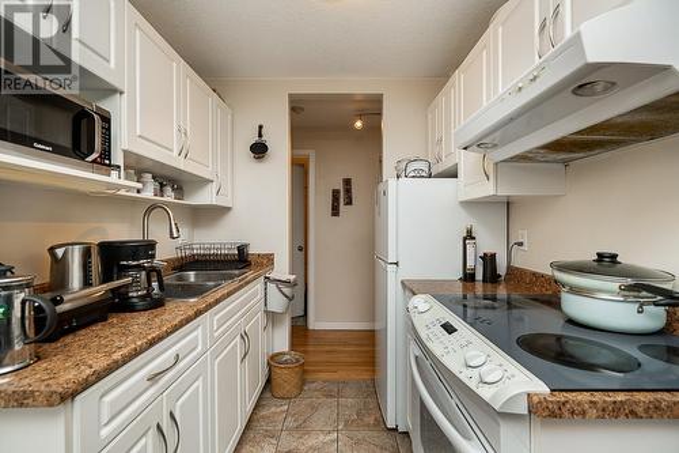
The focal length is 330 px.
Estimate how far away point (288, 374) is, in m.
2.31
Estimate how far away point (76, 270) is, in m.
1.05
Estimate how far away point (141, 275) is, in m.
1.22
